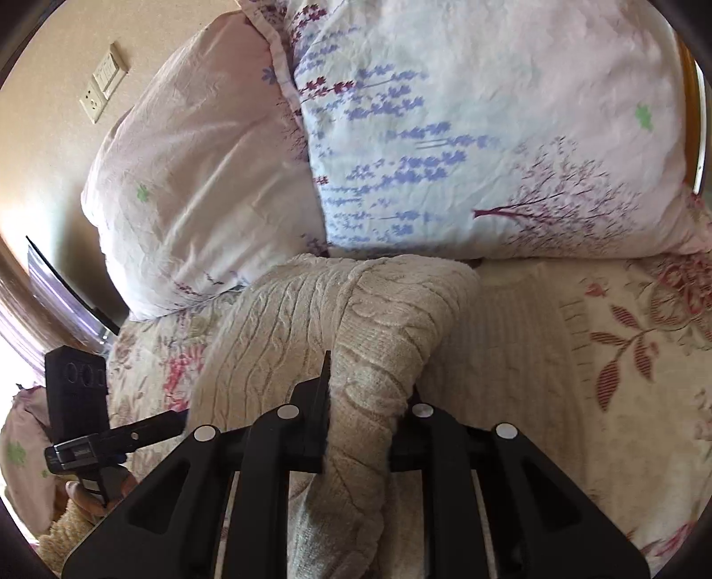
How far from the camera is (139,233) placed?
10.78 inches

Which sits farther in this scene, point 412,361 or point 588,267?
point 588,267

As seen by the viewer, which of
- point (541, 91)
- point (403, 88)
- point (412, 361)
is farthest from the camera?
point (403, 88)

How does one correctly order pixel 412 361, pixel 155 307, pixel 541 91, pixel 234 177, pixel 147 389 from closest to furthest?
1. pixel 412 361
2. pixel 541 91
3. pixel 234 177
4. pixel 147 389
5. pixel 155 307

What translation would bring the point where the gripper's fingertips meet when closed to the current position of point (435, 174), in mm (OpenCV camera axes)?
(56, -119, 51)

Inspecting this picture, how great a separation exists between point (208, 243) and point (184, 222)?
4.0 cm

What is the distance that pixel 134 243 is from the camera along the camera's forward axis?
0.286 meters

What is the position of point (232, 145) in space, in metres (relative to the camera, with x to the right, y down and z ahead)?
(-0.125, -0.146, 0.232)

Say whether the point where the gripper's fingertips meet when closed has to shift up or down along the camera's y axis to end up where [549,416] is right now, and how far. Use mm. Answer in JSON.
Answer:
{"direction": "down", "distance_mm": 36}

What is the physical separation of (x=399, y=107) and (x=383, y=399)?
19.2 cm

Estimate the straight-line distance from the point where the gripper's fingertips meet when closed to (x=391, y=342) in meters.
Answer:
0.044

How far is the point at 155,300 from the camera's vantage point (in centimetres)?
36.6

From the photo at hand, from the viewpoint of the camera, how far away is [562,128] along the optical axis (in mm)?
120

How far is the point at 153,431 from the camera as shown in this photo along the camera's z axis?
13.6 centimetres

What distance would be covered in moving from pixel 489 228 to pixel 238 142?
24.6 centimetres

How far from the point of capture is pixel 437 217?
19.8cm

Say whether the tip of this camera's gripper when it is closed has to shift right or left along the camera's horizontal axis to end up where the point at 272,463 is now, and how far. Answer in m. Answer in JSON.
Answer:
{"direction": "left", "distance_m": 0.021}

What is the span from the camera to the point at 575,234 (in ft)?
0.506

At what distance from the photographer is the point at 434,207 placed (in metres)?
0.194

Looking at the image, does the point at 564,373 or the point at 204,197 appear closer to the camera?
the point at 564,373

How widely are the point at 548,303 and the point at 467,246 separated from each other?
8.1 cm

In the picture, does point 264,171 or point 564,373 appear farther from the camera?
point 264,171

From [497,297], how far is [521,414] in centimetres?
9.7

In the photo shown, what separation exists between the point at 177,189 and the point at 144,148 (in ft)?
0.240

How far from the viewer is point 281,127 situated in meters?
0.234

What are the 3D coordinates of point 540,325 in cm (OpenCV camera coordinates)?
(13.0, 2.5, 16.1)

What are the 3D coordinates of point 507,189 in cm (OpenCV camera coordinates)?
(10.6, -7.0, 16.2)
